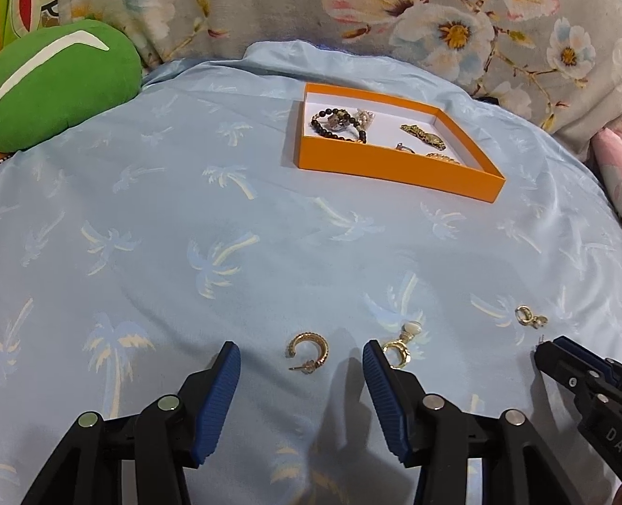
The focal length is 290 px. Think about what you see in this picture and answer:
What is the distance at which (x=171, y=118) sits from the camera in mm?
300

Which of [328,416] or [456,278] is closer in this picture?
[328,416]

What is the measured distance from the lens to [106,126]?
0.287 m

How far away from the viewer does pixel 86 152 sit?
24.2 cm

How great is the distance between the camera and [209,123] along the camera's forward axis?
0.968 ft

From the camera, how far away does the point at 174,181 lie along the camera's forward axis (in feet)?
0.692

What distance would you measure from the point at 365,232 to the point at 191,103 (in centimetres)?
29.4

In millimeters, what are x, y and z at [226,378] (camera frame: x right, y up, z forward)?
(-30, -45, 94)

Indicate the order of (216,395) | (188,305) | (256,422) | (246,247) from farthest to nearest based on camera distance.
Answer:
(246,247)
(188,305)
(256,422)
(216,395)

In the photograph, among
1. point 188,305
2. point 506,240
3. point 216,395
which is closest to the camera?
point 216,395

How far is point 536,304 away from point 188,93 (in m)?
0.467

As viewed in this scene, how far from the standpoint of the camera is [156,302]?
5.30 inches

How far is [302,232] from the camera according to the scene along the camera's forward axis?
18.5cm

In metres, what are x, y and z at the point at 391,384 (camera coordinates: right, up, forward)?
(0.027, -0.042, 0.085)

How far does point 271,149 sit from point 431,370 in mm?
230

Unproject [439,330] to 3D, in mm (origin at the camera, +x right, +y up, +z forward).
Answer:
(71, -42, 145)

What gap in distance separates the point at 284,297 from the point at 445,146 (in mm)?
318

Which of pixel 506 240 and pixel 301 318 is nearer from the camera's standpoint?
pixel 301 318

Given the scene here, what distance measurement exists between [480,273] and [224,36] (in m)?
0.561

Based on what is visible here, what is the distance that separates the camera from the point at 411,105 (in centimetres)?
37.7

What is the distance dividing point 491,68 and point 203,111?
590 mm

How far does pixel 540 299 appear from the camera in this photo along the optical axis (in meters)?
0.172
